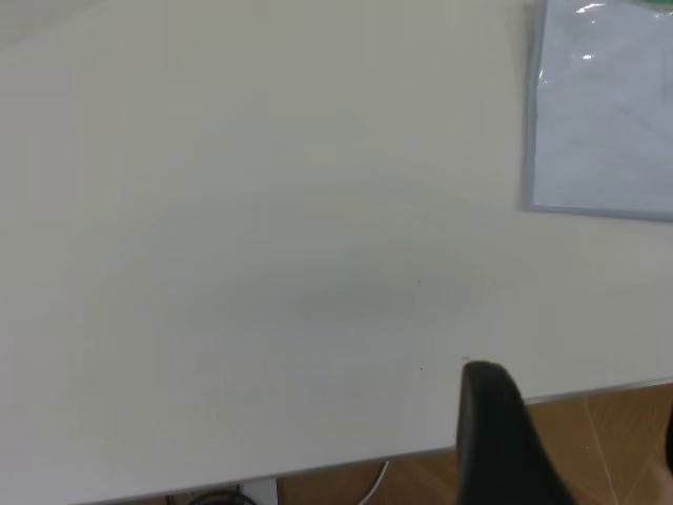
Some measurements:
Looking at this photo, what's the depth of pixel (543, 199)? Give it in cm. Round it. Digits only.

54

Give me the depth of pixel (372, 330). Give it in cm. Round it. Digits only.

50

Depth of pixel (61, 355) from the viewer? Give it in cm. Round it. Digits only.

51

